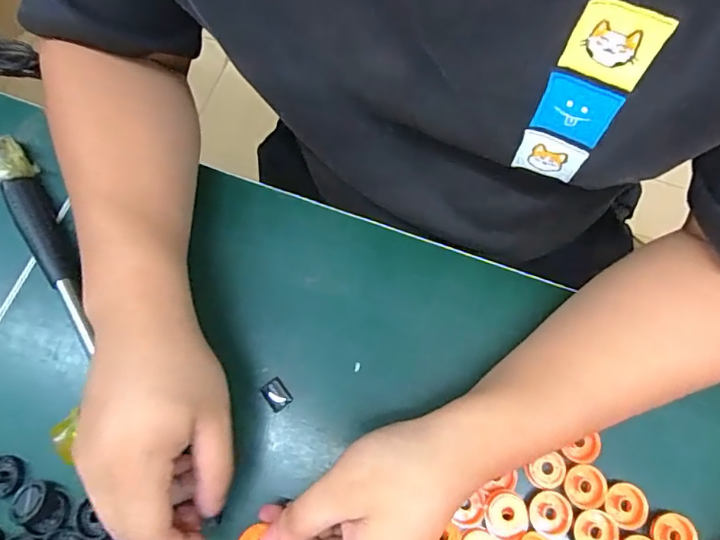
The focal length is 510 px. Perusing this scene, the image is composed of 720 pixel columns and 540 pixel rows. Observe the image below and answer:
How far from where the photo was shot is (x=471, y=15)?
231 mm

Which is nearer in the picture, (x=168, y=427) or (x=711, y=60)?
(x=711, y=60)

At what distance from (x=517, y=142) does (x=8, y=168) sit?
35.8cm

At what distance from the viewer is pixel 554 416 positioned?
0.273m

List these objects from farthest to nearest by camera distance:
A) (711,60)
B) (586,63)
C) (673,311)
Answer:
(673,311) > (586,63) > (711,60)

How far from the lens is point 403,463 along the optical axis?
0.263m

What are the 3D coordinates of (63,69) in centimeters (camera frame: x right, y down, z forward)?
(-19.5, -13.2, 34.6)

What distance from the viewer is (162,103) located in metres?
0.359

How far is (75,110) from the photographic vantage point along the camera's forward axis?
345mm

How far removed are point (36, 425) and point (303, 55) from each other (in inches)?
11.55

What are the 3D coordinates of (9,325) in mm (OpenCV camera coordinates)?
(-244, 39, 368)

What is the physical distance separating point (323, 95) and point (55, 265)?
0.722 ft

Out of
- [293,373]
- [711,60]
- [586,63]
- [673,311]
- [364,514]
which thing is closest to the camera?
[711,60]

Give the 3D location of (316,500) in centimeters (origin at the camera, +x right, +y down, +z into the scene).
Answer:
(-2.2, 11.9, 26.5)

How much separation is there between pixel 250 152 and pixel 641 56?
0.477m

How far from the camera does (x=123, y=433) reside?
254mm

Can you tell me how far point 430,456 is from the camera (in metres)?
0.262

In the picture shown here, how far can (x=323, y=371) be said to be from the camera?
35.4 centimetres

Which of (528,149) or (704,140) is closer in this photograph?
(704,140)

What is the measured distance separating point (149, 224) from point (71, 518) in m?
0.188

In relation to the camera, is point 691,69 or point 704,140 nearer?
point 691,69

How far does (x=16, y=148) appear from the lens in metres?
0.392

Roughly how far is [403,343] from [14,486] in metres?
0.264
